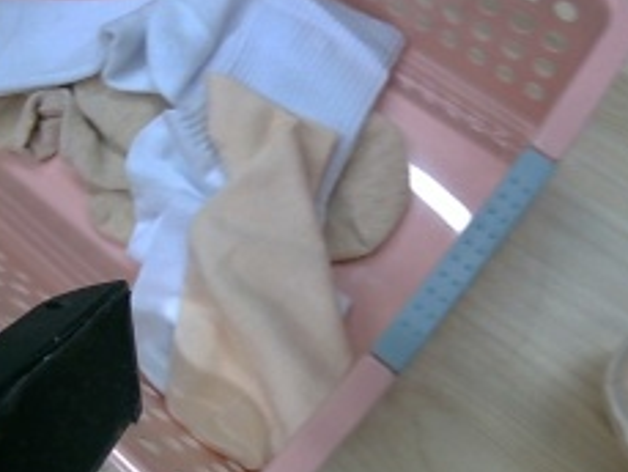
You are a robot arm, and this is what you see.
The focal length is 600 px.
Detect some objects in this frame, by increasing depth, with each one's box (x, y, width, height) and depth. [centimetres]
- beige sock: [167, 77, 184, 392]; 21.3 cm
- beige sock: [324, 115, 87, 146]; 25.6 cm

